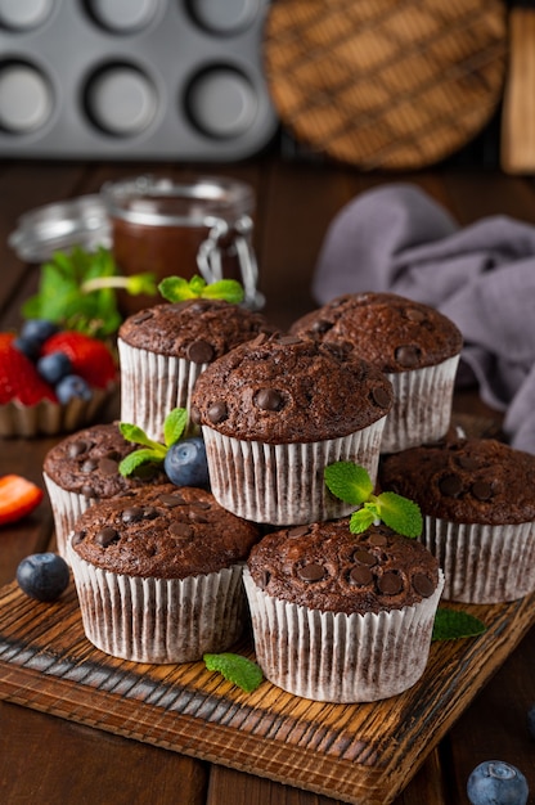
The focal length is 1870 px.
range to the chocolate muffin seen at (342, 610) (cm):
65.1
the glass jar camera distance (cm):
99.8
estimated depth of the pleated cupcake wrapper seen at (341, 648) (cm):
65.7
